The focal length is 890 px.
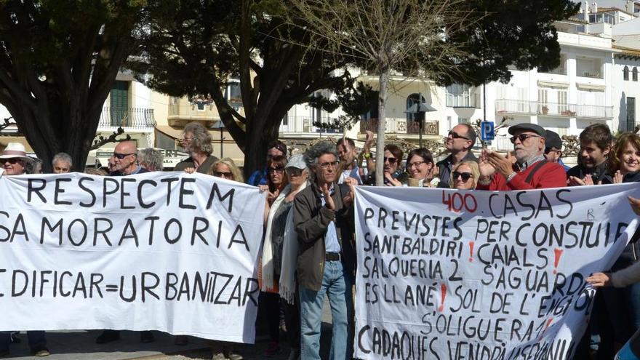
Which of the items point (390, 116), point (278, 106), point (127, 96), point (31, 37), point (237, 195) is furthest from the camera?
point (390, 116)

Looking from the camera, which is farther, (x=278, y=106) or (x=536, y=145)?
(x=278, y=106)

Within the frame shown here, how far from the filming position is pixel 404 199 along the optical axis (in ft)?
21.2

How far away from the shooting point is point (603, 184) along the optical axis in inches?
235

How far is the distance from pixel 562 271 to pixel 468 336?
2.64 feet

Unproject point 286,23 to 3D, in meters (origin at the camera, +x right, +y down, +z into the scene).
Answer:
(-0.52, -2.48, 14.03)

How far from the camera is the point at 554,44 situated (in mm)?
17000

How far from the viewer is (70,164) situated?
8.10 metres

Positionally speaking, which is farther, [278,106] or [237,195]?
[278,106]

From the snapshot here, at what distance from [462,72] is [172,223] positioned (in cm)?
1002

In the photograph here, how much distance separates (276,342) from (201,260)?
3.14 feet

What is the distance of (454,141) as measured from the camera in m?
7.61

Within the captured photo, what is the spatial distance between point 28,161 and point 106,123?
38.5m

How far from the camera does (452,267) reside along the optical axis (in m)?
6.23

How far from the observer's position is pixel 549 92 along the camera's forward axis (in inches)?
2530

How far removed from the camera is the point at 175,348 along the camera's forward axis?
24.7ft

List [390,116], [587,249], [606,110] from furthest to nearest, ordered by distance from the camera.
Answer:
[606,110], [390,116], [587,249]

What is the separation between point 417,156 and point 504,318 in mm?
1949

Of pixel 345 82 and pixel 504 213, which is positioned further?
pixel 345 82

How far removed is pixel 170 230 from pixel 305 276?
1482 millimetres

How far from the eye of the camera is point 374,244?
21.5 feet

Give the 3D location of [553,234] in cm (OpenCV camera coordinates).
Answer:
(155, 36, 589)

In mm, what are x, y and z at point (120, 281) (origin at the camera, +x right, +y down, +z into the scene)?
(-1639, 836, 7273)
